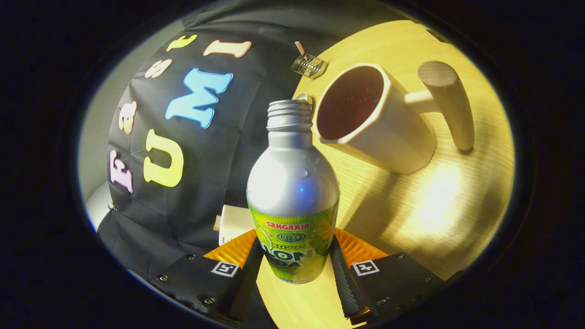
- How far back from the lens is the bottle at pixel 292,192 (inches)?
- That's 3.1 in.
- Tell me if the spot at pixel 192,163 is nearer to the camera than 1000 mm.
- Yes.
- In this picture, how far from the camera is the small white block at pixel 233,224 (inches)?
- Close to 17.2 in.
